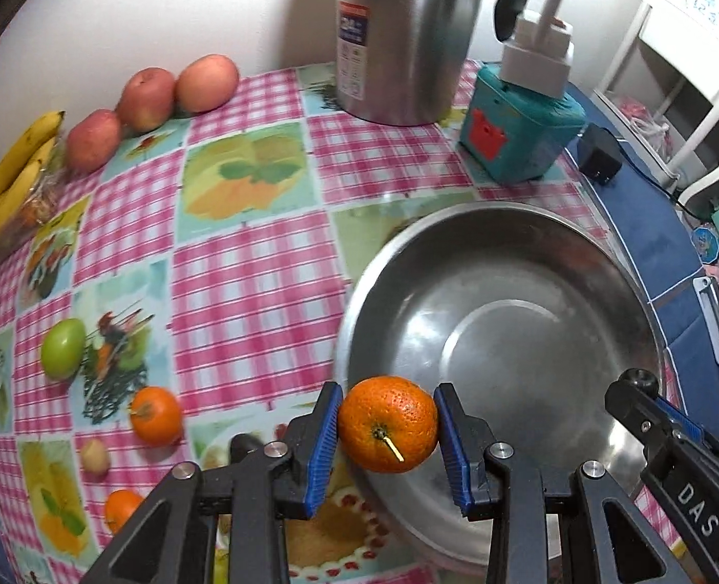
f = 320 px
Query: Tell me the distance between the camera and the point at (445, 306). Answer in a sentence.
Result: From the viewpoint of this photo, the point at (445, 306) is 19.6 centimeters away.
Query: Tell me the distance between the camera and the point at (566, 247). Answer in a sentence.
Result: From the viewpoint of this photo, the point at (566, 247) is 19.4 centimeters away.
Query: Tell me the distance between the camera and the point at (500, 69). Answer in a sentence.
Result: From the viewpoint of this photo, the point at (500, 69) is 16.7 centimeters away.
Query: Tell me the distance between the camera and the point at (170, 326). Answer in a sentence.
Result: From the viewpoint of this photo, the point at (170, 326) is 18.8 centimeters away.
